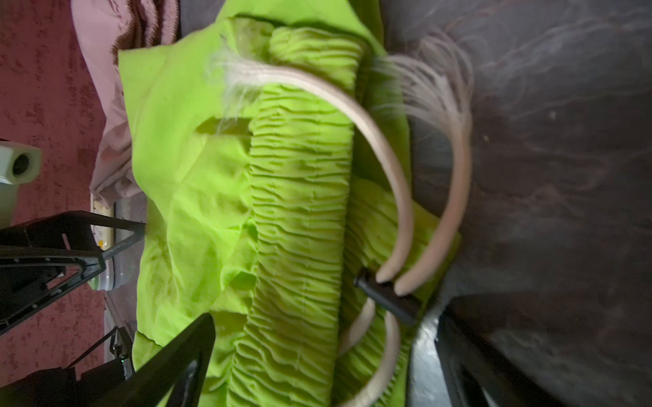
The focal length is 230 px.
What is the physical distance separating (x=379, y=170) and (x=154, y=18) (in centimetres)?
35.3

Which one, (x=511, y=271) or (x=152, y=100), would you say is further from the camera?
(x=152, y=100)

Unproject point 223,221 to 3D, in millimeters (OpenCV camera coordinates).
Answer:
(-59, 13, 138)

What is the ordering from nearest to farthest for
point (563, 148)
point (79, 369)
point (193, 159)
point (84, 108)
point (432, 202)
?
point (563, 148)
point (432, 202)
point (193, 159)
point (84, 108)
point (79, 369)

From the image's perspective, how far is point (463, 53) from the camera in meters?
0.090

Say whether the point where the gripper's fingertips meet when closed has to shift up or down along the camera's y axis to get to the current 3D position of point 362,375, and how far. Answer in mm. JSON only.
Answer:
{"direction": "down", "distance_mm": 20}

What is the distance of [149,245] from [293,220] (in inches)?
8.93

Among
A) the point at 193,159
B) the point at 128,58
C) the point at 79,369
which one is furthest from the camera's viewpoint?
the point at 79,369

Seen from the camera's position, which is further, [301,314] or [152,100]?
[152,100]

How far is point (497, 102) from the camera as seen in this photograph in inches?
3.29

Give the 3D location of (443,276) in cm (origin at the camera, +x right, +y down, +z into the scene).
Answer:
(5.1, 3.1, 9.6)

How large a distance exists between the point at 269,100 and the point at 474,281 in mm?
111

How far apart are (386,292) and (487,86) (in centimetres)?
8.2

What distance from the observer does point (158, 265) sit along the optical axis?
0.706 ft

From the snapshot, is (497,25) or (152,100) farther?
(152,100)

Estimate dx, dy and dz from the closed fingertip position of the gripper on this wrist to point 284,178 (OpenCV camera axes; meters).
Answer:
(-0.015, -0.058, 0.002)

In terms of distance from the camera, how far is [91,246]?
270 mm

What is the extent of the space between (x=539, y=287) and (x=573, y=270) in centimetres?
1.0

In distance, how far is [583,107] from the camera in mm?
71

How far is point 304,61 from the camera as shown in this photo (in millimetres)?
98

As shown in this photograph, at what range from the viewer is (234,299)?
12.2cm

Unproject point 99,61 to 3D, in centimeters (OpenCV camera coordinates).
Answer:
(-34.9, -20.0, 35.9)

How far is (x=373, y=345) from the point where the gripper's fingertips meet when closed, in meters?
0.024

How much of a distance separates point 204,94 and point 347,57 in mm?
118

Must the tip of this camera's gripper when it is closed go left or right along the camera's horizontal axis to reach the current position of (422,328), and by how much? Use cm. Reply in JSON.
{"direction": "right", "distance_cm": 4.6}

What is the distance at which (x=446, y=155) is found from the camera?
0.095m

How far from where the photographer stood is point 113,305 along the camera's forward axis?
1.759 feet
